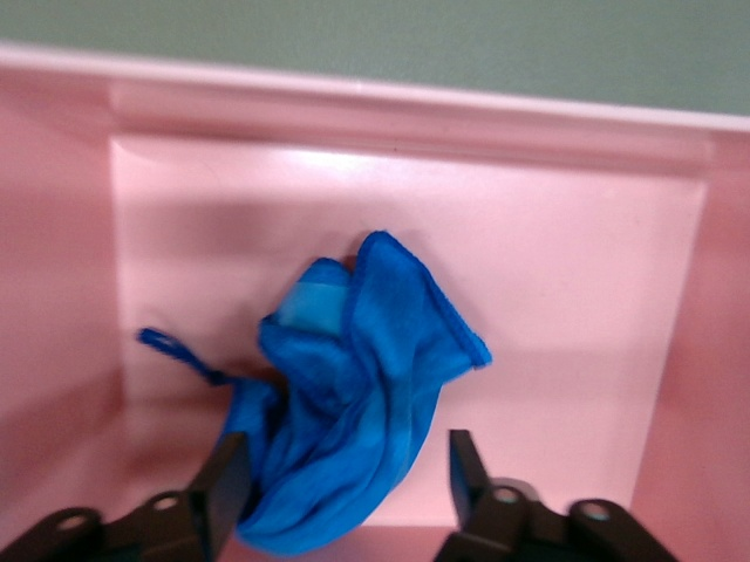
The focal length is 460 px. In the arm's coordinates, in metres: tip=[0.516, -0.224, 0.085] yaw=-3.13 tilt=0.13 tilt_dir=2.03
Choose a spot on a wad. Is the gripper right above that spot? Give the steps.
Wad: pixel (365, 375)
Going straight down, the gripper lands at: (347, 377)
Offset right in the picture ≈ 0.009 m
Offset up in the picture ≈ 0.001 m
Picture right, in the arm's axes = (cos(yaw), sin(yaw)) = (cos(-3.13), sin(-3.13)) = (-1.000, -0.012)
Picture up, in the arm's axes = (-sin(yaw), cos(yaw)) = (0.012, -1.000)
Move = offset right × picture right + offset up × picture up = 0.009 × (-1.000, -0.012) + 0.001 × (0.012, -1.000) = (-0.009, -0.001) m
New position = tip + move = (0.516, -0.224) + (-0.009, -0.001) = (0.507, -0.225) m
Length of the move = √((-0.009)² + (-0.001)²) = 0.009 m
Lined up (within 0.02 m)? 0.009 < 0.02, so yes
